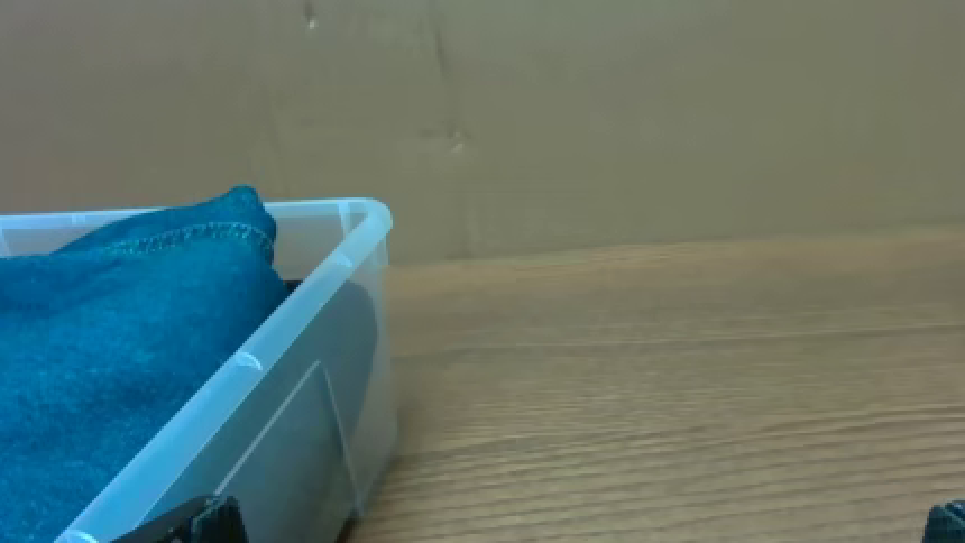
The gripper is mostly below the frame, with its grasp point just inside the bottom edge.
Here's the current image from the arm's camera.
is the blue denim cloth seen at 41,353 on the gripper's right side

No.

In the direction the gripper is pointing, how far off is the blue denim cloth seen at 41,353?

5.8 in.

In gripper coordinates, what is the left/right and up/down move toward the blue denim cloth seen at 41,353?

7.6 in to the left, 2.4 in down.

